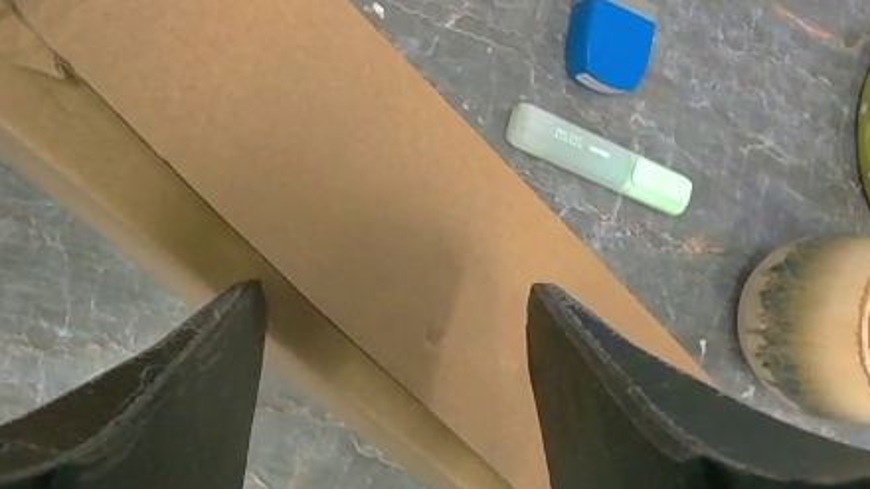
Q1. What's the spacing between the jaw tips and the plain brown corrugated cardboard box near (123,30)?
A1. 6.8 centimetres

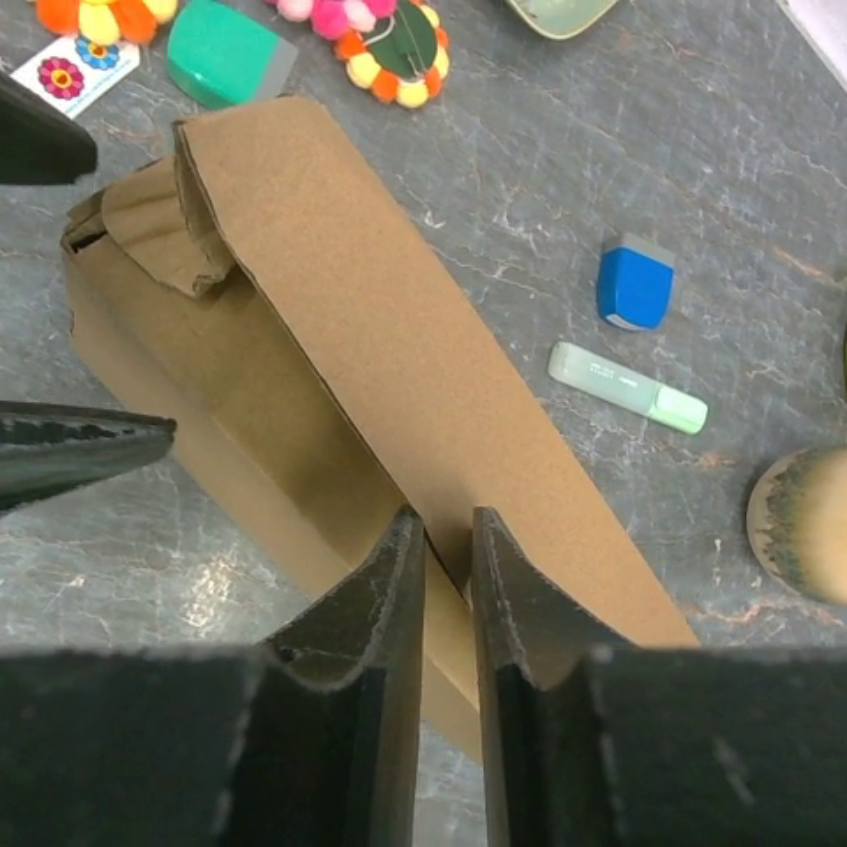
Q2. What's the spacing between the jaw tips and the plain brown corrugated cardboard box near (309,269)?
A2. 6.0 centimetres

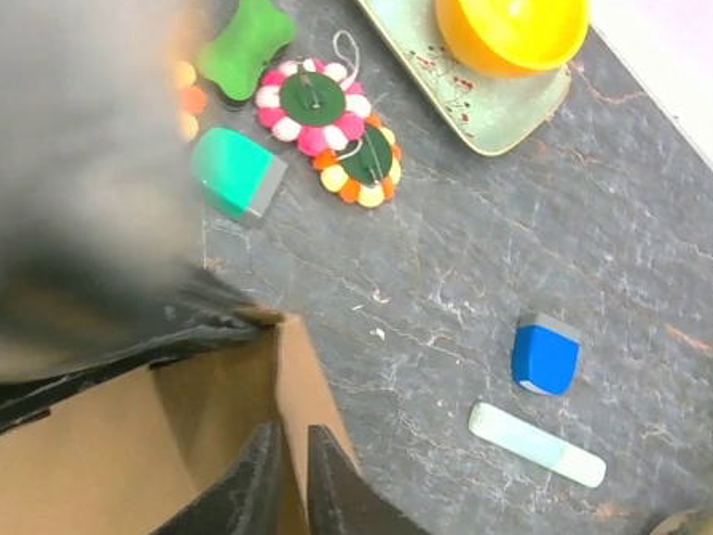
Q3. What's the spacing between the jaw tips and the plain brown corrugated cardboard box near (91,475)?
A3. 8.3 centimetres

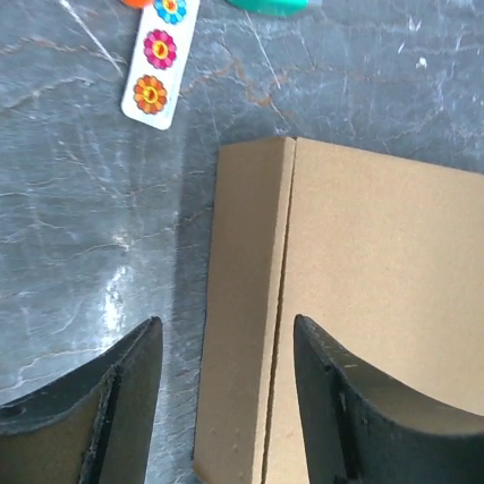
Q4. What's the spacing between the jaw tips and the plain brown corrugated cardboard box near (427,265)?
A4. 14.2 centimetres

